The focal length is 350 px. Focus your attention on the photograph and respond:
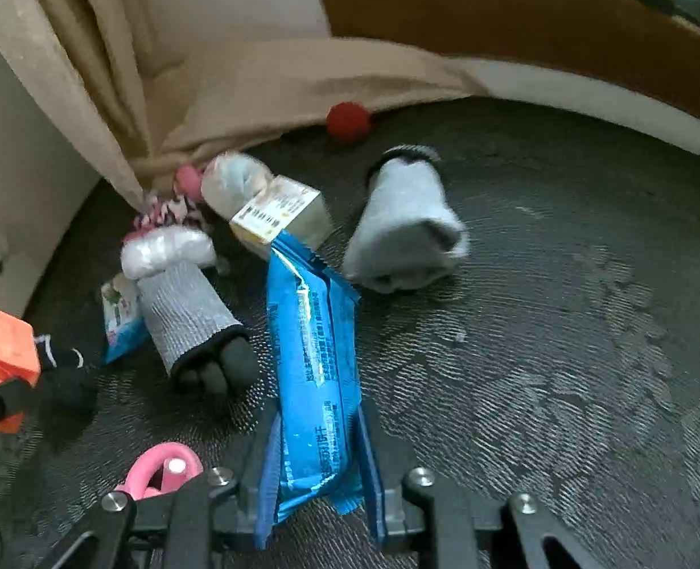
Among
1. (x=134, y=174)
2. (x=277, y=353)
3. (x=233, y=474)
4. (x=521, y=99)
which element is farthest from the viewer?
(x=521, y=99)

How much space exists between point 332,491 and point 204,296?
0.517ft

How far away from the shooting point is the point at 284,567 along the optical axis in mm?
149

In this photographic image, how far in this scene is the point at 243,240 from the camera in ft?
0.791

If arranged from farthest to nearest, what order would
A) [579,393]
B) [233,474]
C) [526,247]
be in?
[526,247] → [579,393] → [233,474]

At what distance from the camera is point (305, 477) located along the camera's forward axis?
9.7 cm

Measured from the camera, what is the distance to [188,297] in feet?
0.688

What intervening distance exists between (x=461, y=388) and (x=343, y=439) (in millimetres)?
108

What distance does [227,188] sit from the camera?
23.5cm

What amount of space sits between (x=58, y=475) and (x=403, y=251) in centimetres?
34.9

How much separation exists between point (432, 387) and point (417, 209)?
0.102 metres

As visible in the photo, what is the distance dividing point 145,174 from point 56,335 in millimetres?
205

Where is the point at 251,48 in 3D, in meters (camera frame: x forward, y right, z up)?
(0.302, -0.098, 0.258)

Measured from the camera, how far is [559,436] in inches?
6.34

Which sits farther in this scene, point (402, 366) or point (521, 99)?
point (521, 99)

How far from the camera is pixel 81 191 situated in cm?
40.1

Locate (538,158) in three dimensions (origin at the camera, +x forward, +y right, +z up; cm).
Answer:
(26.9, 17.1, 11.7)

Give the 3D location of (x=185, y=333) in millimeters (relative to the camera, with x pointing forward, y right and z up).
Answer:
(195, -100, -28)

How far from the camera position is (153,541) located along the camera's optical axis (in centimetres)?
5.4

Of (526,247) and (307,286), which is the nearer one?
(307,286)

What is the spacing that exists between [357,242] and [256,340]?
3.79 inches

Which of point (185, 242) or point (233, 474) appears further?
point (185, 242)

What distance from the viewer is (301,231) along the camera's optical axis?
0.771 feet
